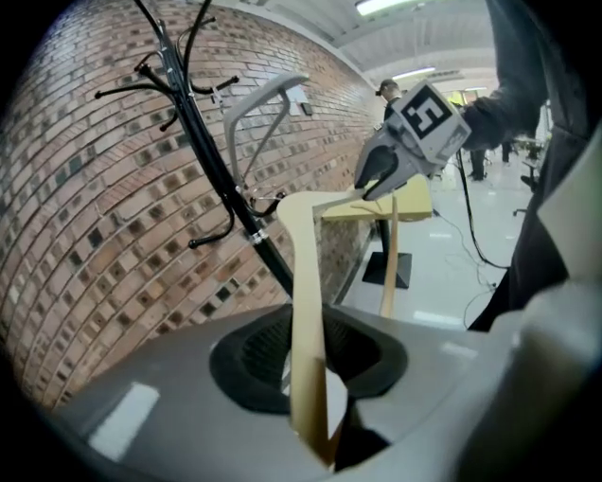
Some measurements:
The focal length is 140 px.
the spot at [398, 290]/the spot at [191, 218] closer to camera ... The spot at [191, 218].
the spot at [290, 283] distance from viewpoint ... 42cm.
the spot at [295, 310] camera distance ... 10cm.
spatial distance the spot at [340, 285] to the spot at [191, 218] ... 109cm.
